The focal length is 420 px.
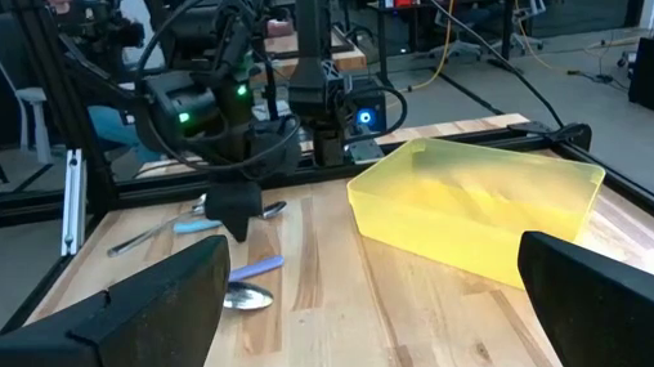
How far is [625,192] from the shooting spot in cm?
53.0

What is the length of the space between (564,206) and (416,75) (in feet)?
13.58

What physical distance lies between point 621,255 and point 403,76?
418.9cm

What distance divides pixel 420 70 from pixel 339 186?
14.125ft

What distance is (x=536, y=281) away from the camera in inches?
3.88

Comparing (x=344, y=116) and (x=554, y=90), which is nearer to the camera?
(x=344, y=116)

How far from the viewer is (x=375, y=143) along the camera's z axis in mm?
724

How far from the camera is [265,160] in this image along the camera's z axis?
0.50 metres

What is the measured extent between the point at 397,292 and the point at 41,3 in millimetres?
549

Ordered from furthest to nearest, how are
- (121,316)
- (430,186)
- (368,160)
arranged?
(368,160), (430,186), (121,316)

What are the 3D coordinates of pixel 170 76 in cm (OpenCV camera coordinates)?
(-15.2, -10.4, 41.8)

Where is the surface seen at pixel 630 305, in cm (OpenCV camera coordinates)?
(5.2, 2.1, 7.0)

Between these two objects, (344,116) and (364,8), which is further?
(364,8)

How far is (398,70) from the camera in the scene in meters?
4.66

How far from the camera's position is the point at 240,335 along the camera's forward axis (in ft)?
1.32

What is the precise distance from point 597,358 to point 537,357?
30.5 cm

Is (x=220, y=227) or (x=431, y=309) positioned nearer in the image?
(x=431, y=309)

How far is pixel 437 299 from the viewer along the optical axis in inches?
16.20

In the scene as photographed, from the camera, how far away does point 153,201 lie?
670mm

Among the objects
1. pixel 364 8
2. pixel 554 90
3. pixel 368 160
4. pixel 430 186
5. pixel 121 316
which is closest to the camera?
pixel 121 316

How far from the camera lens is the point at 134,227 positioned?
0.61 metres

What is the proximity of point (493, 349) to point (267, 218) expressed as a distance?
34.5cm

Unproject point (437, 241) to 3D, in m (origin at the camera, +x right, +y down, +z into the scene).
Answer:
(0.119, 0.062, 0.449)
